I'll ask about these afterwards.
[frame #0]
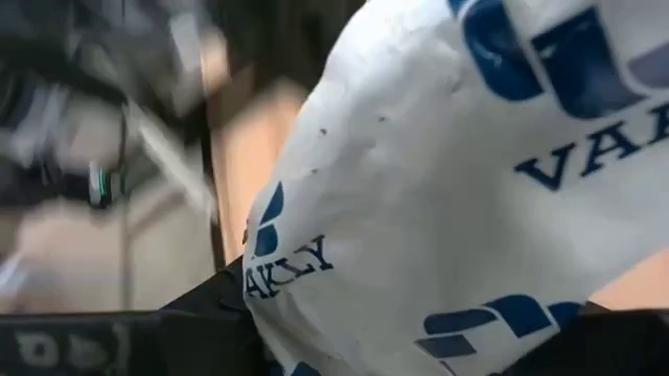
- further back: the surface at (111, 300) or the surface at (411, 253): the surface at (111, 300)
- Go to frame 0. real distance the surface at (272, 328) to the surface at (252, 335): 0.007 m
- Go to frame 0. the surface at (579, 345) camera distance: 0.046 m
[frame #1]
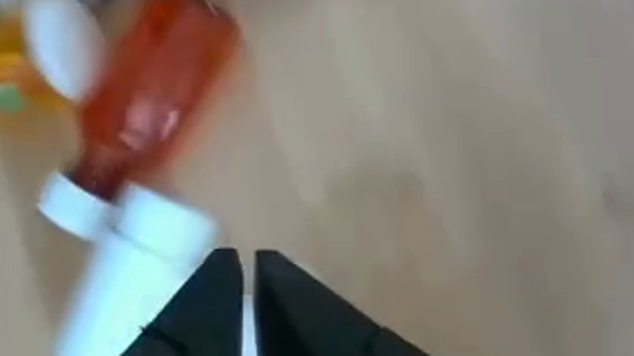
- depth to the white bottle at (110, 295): 0.201 m
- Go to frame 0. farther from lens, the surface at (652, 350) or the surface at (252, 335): the surface at (252, 335)
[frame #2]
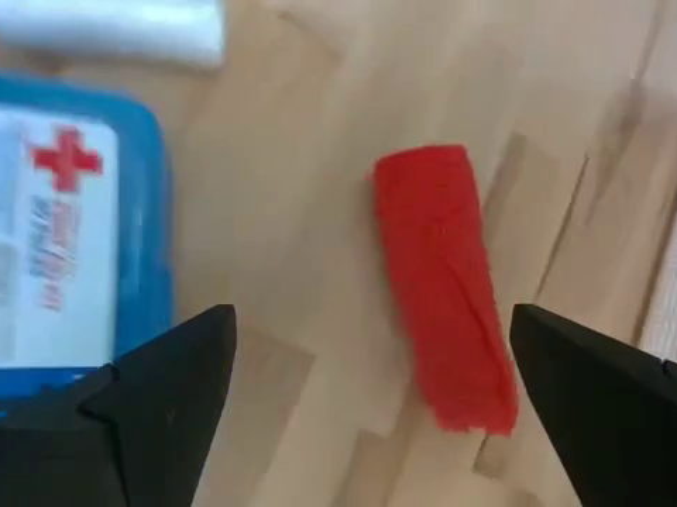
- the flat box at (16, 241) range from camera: 0.124 m
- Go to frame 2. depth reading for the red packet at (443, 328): 0.183 m
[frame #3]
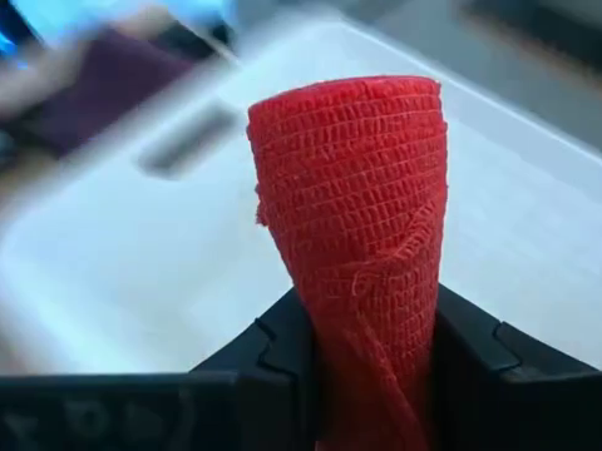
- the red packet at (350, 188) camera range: 0.069 m
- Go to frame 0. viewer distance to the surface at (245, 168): 0.429 m
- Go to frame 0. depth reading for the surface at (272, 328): 0.069 m
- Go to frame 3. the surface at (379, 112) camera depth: 0.069 m
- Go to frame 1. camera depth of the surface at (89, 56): 0.239 m
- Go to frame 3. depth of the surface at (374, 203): 0.069 m
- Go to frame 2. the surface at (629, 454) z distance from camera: 0.070 m
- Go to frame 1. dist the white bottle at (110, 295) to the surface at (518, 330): 0.136 m
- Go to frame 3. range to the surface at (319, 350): 0.077 m
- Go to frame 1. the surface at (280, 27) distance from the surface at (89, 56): 0.078 m
